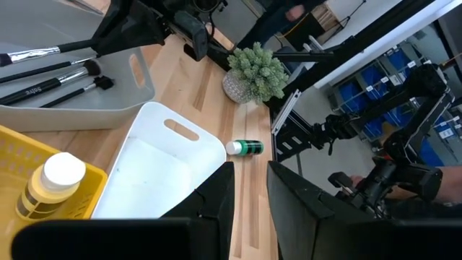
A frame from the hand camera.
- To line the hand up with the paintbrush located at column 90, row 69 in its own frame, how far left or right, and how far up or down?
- Left: 22.2 cm, up: 2.5 cm.
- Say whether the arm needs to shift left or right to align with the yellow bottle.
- Left.
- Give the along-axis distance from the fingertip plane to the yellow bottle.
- About 5.1 cm.
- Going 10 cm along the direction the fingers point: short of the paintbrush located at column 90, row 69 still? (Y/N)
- Y.
